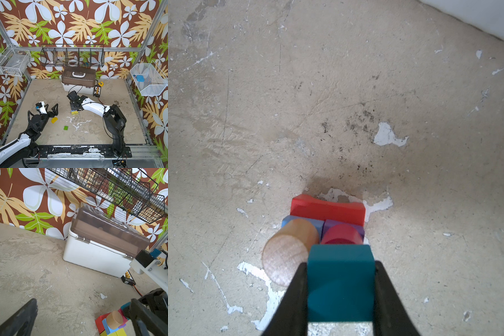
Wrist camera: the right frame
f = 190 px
The tan cylinder at pixel <290, 250> — depth? Use inches. Number only.
Answer: 4.2
What's the straight-line gap from fingertip to the red arch at pixel <328, 209>? Use inches. Number only.
Answer: 2.3
From the jaws, how far left or right is the tan cylinder at pixel <290, 250>? Use inches. Number only. Positive means right.
Answer: -1.0
